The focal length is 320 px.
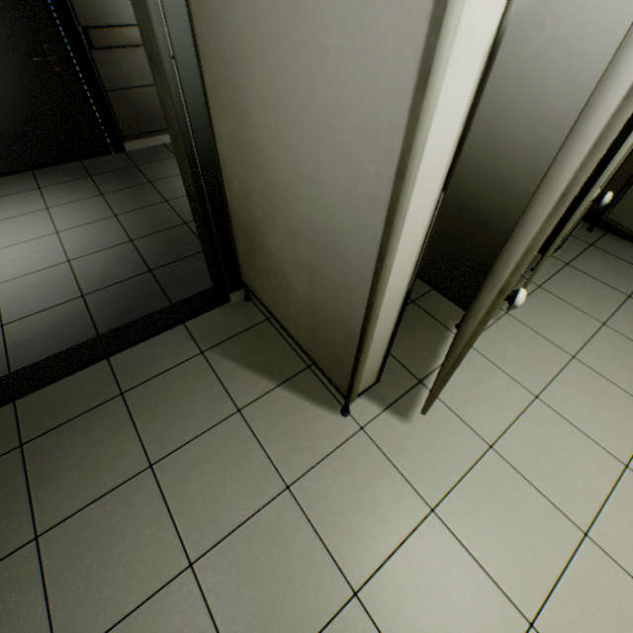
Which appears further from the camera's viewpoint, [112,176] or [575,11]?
[112,176]

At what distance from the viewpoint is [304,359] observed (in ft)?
6.79

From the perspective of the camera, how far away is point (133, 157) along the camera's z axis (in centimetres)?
396

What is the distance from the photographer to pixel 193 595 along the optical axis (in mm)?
1296

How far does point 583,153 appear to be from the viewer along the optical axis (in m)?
0.76

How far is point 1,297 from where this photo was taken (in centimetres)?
234

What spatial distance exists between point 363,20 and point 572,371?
234cm

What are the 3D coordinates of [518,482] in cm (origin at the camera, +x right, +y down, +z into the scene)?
(104, 85, 162)

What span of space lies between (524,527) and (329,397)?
1.11 m

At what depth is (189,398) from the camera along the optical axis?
73.5 inches

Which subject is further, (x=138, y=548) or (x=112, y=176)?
(x=112, y=176)

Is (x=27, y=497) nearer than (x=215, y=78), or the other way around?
(x=215, y=78)

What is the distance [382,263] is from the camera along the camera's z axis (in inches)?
38.2

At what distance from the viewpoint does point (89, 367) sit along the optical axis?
1979 mm

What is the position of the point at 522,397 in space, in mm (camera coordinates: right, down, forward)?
(1267, 495, 1945)

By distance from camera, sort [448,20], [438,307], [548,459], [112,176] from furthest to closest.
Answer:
[112,176], [438,307], [548,459], [448,20]

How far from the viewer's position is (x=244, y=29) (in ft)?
3.31

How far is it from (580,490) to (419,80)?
2.02 metres

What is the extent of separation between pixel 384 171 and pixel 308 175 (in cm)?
35

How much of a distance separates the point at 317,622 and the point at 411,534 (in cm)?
52

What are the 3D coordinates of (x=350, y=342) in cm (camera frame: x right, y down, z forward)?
(15, 11, 137)

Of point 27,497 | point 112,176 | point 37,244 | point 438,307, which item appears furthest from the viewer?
point 112,176

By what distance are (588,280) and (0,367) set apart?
173 inches
